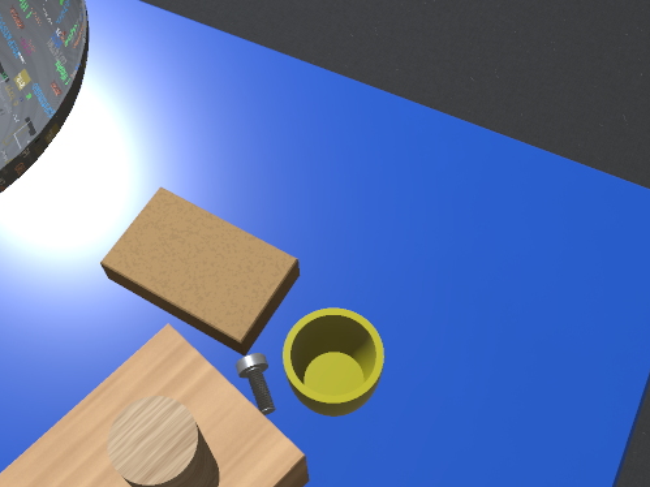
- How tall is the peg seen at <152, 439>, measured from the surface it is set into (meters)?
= 0.06
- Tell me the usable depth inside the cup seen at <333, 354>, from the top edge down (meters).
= 0.04
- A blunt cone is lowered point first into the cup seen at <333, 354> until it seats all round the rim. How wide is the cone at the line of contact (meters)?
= 0.04
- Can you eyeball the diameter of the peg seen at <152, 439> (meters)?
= 0.03
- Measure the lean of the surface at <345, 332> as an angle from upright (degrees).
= 6
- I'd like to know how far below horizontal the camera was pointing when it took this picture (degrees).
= 62
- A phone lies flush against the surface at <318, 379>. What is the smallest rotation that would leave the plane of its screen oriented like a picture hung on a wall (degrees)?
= 90
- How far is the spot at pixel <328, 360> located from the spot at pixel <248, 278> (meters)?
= 0.06
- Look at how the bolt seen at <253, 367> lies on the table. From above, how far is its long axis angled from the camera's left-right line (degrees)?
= 70
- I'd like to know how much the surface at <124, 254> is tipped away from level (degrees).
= 0
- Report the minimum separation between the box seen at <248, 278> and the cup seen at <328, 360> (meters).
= 0.02
